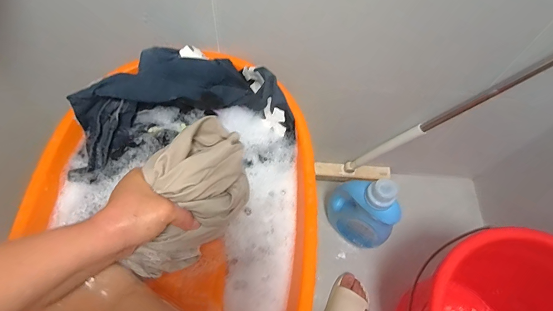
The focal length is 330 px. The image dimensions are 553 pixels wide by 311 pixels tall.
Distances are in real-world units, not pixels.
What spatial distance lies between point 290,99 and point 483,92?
0.399 meters

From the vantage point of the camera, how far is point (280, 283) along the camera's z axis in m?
0.471

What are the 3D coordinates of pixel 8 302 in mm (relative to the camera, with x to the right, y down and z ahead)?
(-208, 114, 254)

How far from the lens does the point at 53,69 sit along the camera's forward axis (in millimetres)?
594

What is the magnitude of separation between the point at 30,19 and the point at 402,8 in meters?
0.647

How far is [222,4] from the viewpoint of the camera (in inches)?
22.38

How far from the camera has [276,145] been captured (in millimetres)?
568

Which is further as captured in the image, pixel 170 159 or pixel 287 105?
pixel 287 105

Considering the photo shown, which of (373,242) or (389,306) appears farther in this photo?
(389,306)

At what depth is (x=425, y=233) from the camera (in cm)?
113.8

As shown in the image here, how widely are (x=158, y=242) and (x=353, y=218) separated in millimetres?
561

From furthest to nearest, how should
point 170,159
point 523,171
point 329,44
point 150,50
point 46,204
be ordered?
point 523,171
point 329,44
point 150,50
point 46,204
point 170,159

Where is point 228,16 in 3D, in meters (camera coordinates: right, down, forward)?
(-0.087, -0.249, 0.588)

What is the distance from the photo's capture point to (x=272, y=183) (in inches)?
21.76

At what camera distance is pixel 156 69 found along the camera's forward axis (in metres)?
0.536

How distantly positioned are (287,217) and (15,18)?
53.1 centimetres

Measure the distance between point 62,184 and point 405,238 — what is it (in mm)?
1061

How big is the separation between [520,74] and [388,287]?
818 mm

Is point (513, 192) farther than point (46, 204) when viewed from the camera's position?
Yes

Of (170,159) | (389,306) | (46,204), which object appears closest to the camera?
(170,159)

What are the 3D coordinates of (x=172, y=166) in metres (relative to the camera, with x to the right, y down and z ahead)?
(-0.110, 0.012, 0.347)

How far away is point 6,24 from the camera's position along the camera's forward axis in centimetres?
51.4

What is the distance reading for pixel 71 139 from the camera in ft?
1.744
